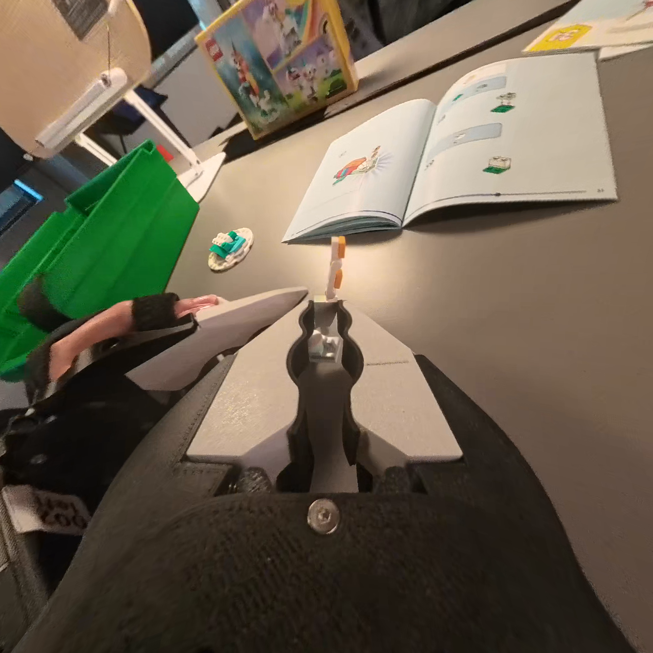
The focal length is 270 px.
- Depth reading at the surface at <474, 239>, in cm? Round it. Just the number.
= 18
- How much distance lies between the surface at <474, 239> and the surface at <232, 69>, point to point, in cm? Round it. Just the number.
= 46
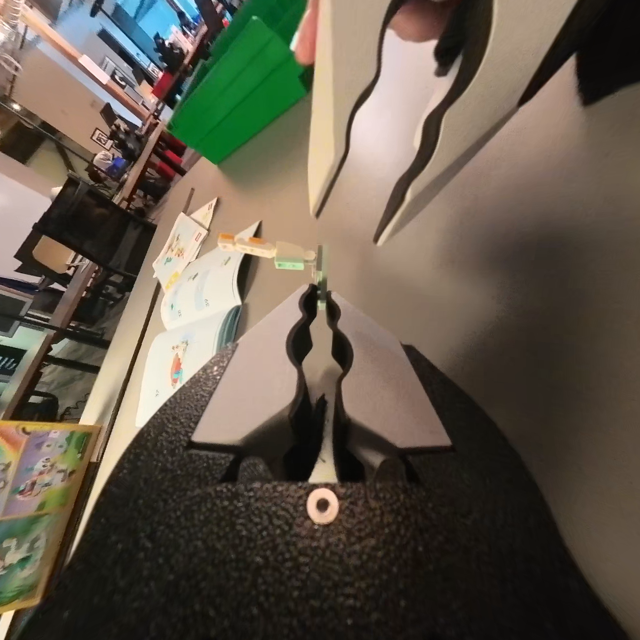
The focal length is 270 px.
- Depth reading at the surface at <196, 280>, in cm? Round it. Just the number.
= 35
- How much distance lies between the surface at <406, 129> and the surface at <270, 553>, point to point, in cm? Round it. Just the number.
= 29
